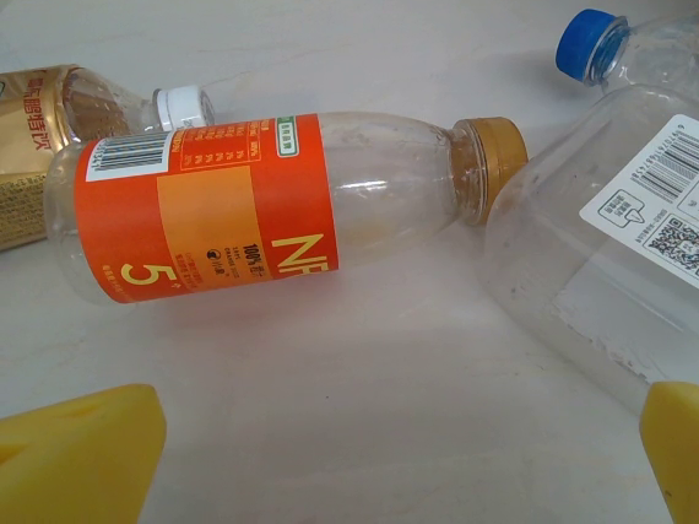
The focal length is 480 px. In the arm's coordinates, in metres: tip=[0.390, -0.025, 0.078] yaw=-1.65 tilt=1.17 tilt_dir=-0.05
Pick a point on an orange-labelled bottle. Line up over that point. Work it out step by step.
Orange-labelled bottle: pixel (245, 211)
Spot straight below the gripper: (415, 485)
Gap right in the picture ≈ -0.047 m
Gap up in the picture ≈ 0.065 m
Picture right, in the arm's axes = (cos(yaw), sin(yaw)) = (cos(-1.65), sin(-1.65)) = (-0.079, -0.997)
Picture up, in the arm's axes = (-sin(yaw), cos(yaw)) = (0.997, -0.079)
Move = gap right × picture right + gap up × picture up = -0.047 × (-0.079, -0.997) + 0.065 × (0.997, -0.079) = (0.069, 0.042) m
New position = tip + move = (0.390, -0.025) + (0.069, 0.042) = (0.459, 0.017) m
Length of the move = √(0.069² + 0.042²) = 0.081 m
Already lined up (within 0.02 m)? 0.081 ≥ 0.02, so no
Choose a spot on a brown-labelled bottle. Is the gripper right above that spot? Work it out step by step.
Brown-labelled bottle: pixel (43, 142)
Spot straight below the gripper: (415, 485)
Gap right in the picture ≈ -0.130 m
Gap up in the picture ≈ 0.103 m
Picture right, in the arm's axes = (cos(yaw), sin(yaw)) = (cos(-1.65), sin(-1.65)) = (-0.079, -0.997)
Picture up, in the arm's axes = (-sin(yaw), cos(yaw)) = (0.997, -0.079)
Move = gap right × picture right + gap up × picture up = -0.130 × (-0.079, -0.997) + 0.103 × (0.997, -0.079) = (0.113, 0.121) m
New position = tip + move = (0.390, -0.025) + (0.113, 0.121) = (0.503, 0.096) m
Length of the move = √(0.113² + 0.121²) = 0.166 m
Lined up (within 0.02 m)? 0.166 ≥ 0.02, so no
